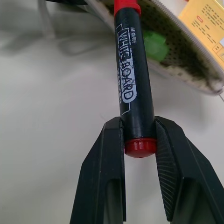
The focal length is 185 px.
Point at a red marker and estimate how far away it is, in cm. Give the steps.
Position in the image: (129, 70)
Edges: (118, 80), (149, 76)
Size in pixels = sqrt((149 - 118)**2 + (80 - 76)**2) = 31 px
Physical size ~ 1.8 cm
Distance from the camera = focal length * physical size / size in pixels = 185 * 1.8 / 31 = 10.7 cm
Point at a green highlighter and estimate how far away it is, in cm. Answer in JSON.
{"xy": [154, 43], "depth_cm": 17.0}
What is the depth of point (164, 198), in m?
0.072
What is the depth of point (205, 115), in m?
0.235
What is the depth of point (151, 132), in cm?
8.9
